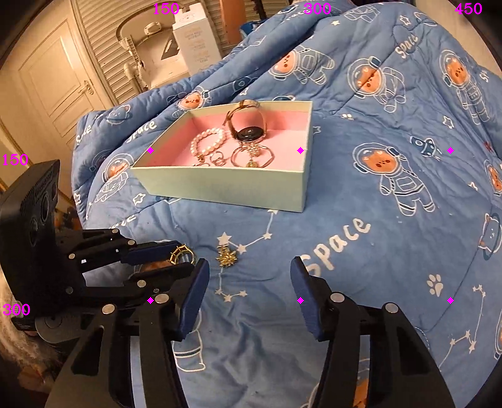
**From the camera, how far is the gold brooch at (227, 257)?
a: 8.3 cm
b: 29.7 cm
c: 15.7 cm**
c

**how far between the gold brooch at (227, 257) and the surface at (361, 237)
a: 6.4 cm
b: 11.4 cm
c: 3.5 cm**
b

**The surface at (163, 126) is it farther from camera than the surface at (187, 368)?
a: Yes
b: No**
a

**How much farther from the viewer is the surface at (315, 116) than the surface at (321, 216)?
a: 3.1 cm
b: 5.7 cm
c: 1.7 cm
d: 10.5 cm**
d

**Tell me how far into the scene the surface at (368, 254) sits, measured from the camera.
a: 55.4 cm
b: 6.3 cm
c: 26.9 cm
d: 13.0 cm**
d

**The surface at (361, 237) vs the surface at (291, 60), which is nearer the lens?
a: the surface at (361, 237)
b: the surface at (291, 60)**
a

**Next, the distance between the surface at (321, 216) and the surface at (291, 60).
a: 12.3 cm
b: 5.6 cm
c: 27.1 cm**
c

